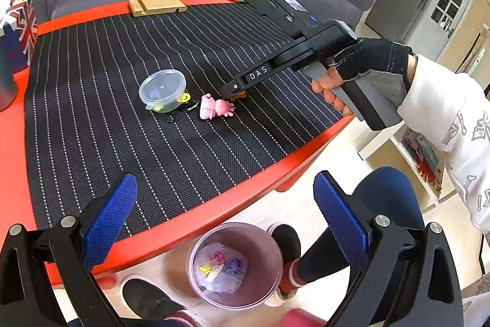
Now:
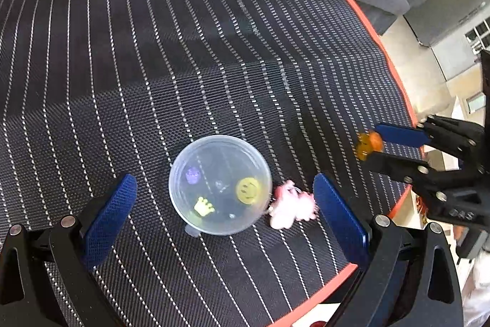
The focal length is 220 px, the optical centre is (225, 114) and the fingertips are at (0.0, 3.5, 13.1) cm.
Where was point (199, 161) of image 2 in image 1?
[152, 80]
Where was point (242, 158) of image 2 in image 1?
[174, 76]
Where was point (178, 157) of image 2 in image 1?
[143, 82]
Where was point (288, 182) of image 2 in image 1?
[207, 94]
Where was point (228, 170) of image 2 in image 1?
[166, 81]
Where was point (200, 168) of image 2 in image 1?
[153, 83]
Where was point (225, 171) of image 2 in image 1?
[165, 81]
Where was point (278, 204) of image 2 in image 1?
[202, 104]
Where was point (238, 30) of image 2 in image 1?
[179, 43]
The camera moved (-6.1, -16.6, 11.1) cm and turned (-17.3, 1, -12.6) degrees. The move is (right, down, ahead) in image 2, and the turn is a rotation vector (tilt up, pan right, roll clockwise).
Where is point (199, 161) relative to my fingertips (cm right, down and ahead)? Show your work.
Match in image 1: (152, 80)
Lens distortion: small
With the camera's turn undone = (152, 80) rotated by (17.3, -1, 12.6) degrees = (157, -12)
Shift in y = -12 - 161 = -173 px
Pixels from centre = -12 - 114 = -126 px
Depth = (focal length * move down - pixels from centre * move ahead) / shift = (220 * (-16.6) - (-126) * 11.1) / (-173) = (-3652 - (-1398.6)) / (-173) = -2253.4 / (-173) = 13.0 cm
Right of the camera = (x - centre x) * depth / focal length = (199 - 225) * 13.0 / 220 = -1.5 cm
Down from the camera = (y - centre y) * depth / focal length = (161 - 114) * 13.0 / 220 = 2.8 cm
Offset = (right, down, depth) - fingertips = (-1.5, 2.8, 13.0) - (0.0, 3.5, 13.1) = (-1.5, -0.7, -0.1) cm
Between the fingers? yes
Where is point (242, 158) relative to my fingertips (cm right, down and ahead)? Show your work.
Match in image 1: (174, 76)
Lens distortion: small
With the camera's turn undone = (174, 76) rotated by (17.3, -1, 12.6) degrees = (182, -11)
Shift in y = -11 - 158 = -169 px
Pixels from centre = -11 - 114 = -125 px
Depth = (focal length * move down - pixels from centre * move ahead) / shift = (220 * (-16.6) - (-125) * 11.1) / (-169) = (-3652 - (-1387.5)) / (-169) = -2264.5 / (-169) = 13.4 cm
Right of the camera = (x - centre x) * depth / focal length = (242 - 225) * 13.4 / 220 = 1.0 cm
Down from the camera = (y - centre y) * depth / focal length = (158 - 114) * 13.4 / 220 = 2.7 cm
Offset = (right, down, depth) - fingertips = (1.0, 2.7, 13.4) - (0.0, 3.5, 13.1) = (1.0, -0.8, 0.3) cm
Between the fingers? maybe
